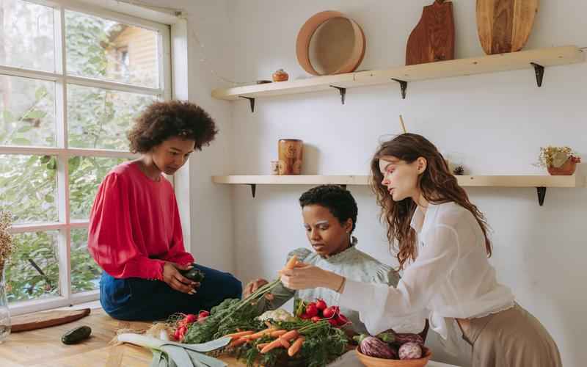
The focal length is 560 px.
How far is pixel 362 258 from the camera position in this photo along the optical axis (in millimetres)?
2166

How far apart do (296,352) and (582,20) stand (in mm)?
1742

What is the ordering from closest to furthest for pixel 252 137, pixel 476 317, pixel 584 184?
pixel 476 317 < pixel 584 184 < pixel 252 137

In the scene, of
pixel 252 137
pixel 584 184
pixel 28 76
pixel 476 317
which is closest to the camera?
pixel 476 317

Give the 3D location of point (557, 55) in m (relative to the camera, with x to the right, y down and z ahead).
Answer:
(1.01, -0.49, 2.13)

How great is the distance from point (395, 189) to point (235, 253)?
1774 mm

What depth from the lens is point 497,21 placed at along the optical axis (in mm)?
2322

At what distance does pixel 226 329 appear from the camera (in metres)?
1.76

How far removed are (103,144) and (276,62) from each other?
106 cm

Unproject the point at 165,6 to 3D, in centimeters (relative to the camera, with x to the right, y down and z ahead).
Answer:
(-69, -95, 299)

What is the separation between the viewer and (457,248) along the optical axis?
1.65 metres

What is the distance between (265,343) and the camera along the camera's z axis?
1.62 m

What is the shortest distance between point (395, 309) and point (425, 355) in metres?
0.15

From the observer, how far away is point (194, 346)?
1.66 metres

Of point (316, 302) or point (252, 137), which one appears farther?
point (252, 137)

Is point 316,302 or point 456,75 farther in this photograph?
point 456,75

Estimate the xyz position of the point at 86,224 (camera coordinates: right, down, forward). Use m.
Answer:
(-1.05, 0.21, 2.82)

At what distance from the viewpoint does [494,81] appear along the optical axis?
245 centimetres

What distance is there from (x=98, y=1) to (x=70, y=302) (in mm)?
1516

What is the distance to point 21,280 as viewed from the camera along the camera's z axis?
2.62 m

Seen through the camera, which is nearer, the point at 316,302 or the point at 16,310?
the point at 316,302

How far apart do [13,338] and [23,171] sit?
78 centimetres

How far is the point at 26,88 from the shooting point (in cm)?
261
